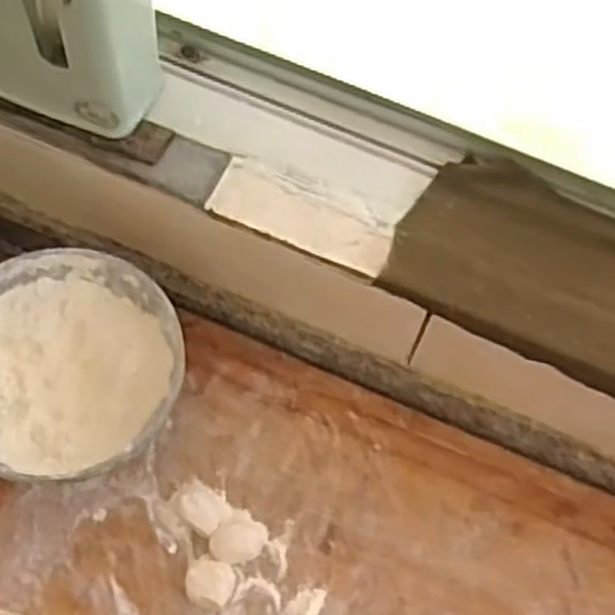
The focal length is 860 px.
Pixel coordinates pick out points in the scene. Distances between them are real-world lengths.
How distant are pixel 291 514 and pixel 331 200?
0.727 ft

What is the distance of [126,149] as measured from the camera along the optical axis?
585 millimetres

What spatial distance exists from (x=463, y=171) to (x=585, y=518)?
26.3cm

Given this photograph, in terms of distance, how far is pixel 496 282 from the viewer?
55.4 centimetres

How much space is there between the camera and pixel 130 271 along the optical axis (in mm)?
618

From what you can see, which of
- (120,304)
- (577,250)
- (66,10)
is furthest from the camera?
(120,304)

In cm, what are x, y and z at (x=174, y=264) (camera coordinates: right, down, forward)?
(-10.4, -3.2, 66.9)

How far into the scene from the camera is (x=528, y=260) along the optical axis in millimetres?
561

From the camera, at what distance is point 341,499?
2.018 feet

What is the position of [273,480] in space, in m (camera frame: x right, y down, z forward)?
(-0.025, 0.126, 0.619)

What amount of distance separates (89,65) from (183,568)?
0.335m

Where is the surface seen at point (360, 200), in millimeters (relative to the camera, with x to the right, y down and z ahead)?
(34, -69, 577)

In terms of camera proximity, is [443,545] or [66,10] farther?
[443,545]

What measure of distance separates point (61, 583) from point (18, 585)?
3.0cm

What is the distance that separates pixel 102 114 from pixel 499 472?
37.4cm

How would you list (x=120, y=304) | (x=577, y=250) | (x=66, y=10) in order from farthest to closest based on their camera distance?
(x=120, y=304) > (x=577, y=250) > (x=66, y=10)

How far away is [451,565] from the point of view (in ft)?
1.963

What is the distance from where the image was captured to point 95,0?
1.620ft

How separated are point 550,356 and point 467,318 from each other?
0.182 feet

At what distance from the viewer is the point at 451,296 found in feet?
1.811

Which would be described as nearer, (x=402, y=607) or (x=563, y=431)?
(x=402, y=607)

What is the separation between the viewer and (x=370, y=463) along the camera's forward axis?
2.058 ft
